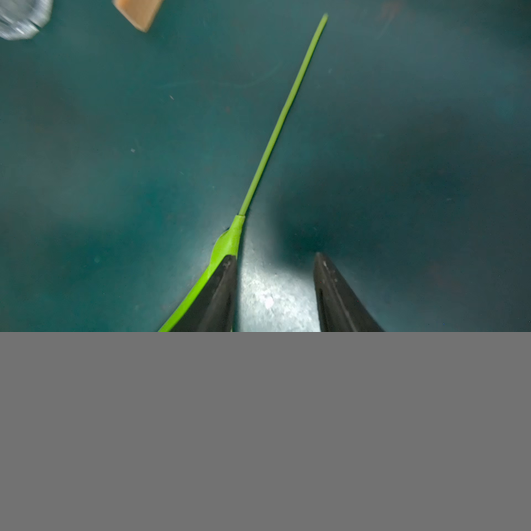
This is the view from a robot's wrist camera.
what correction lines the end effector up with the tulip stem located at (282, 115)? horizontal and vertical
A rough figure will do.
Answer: Right: 0in, up: 2in
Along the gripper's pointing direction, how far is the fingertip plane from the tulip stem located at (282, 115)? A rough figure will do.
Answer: Roughly 3in
